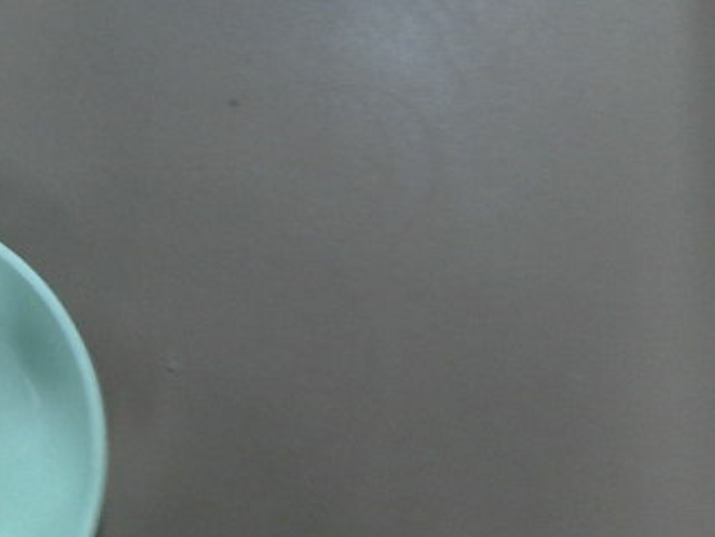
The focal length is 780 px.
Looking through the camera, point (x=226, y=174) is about 26.8 cm away.
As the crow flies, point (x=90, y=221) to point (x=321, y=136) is 8.5 cm.
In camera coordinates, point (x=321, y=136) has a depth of 27.2 cm.
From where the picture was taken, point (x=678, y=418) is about 26.8 cm away.
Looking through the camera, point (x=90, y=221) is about 26.2 cm away.
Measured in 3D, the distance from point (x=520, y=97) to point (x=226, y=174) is 10.6 cm.
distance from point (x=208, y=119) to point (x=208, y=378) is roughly 8.9 cm
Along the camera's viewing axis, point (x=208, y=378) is 25.8 cm out.
